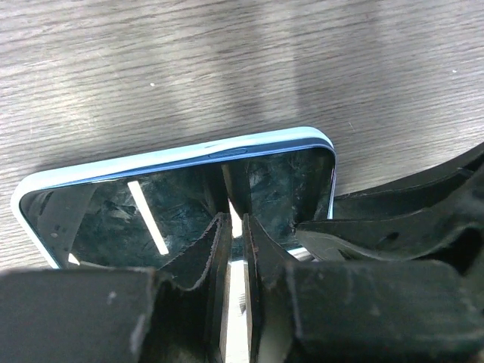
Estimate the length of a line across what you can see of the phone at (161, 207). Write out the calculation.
Actual span ≈ 15.3 cm
Opposite edges: (24, 228), (335, 181)
Span in the image = √((335 - 24)² + (228 - 181)²) = 315 px
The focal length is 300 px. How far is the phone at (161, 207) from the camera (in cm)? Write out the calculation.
Distance = focal length × actual span / span in the image = 300 × 15.3 / 315 = 14.6 cm
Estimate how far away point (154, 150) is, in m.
0.14
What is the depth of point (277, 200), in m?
0.15
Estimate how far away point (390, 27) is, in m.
0.13
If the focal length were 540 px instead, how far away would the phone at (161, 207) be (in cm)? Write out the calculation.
Distance = focal length × actual span / span in the image = 540 × 15.3 / 315 = 26.2 cm
